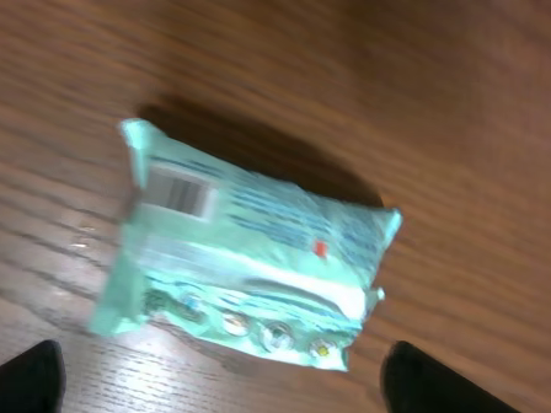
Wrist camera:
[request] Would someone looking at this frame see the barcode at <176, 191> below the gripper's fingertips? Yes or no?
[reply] No.
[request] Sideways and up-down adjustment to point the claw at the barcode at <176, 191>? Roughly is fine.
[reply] Slide 1 centimeter to the left and 2 centimeters up.
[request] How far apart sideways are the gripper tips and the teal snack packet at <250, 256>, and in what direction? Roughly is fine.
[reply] Roughly 1 centimeter to the right.
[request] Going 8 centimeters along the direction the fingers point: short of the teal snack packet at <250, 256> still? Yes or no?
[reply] no
